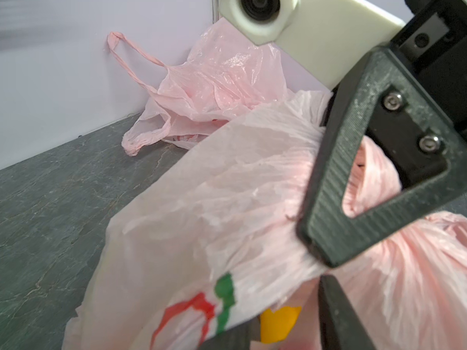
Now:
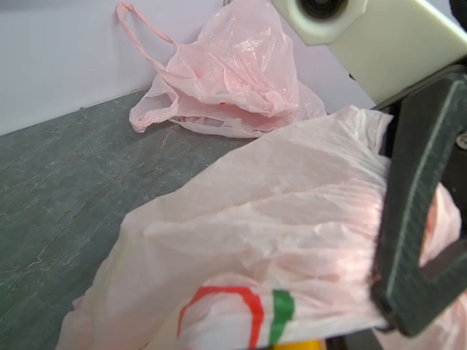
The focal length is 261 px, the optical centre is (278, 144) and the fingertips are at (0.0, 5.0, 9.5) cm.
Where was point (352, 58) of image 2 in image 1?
[300, 52]
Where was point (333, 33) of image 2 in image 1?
[274, 31]
